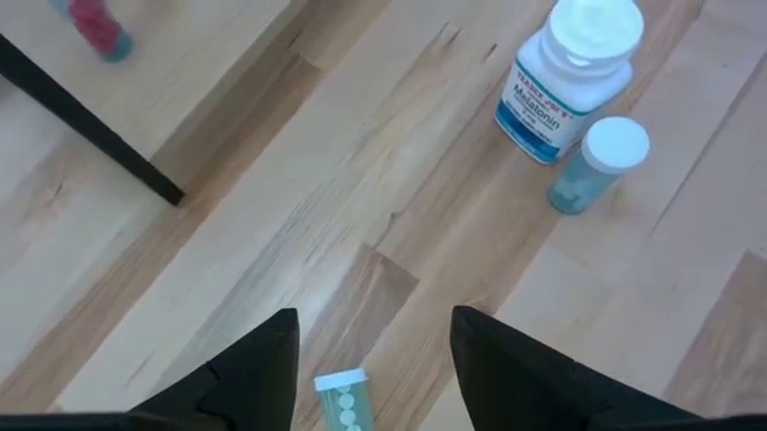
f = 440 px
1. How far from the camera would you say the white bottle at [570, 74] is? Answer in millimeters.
roughly 200 mm
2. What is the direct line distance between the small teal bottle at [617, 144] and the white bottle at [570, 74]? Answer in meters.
roughly 0.04 m
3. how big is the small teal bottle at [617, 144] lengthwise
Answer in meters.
roughly 0.06 m
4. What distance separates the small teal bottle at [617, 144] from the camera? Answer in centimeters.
roughly 20 cm
